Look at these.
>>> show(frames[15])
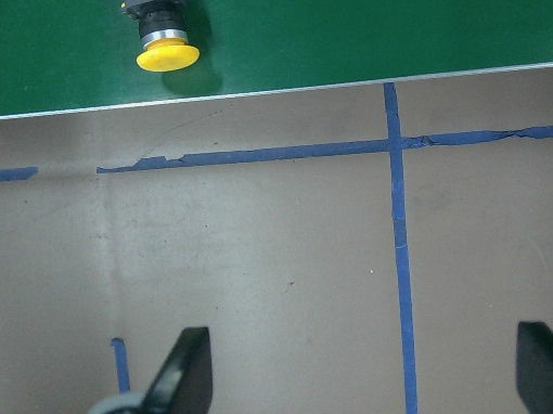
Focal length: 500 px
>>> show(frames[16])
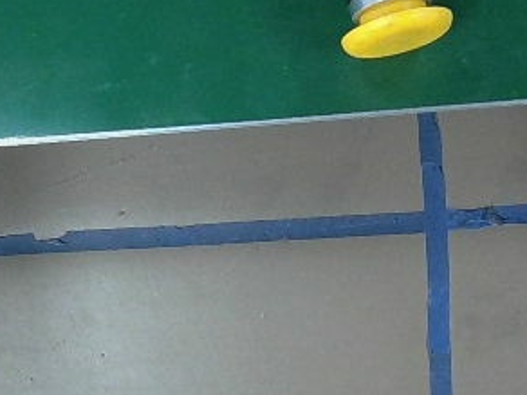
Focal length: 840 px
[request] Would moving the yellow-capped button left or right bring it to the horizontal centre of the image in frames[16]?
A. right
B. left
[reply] B
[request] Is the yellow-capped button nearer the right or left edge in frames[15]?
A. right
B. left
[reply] B
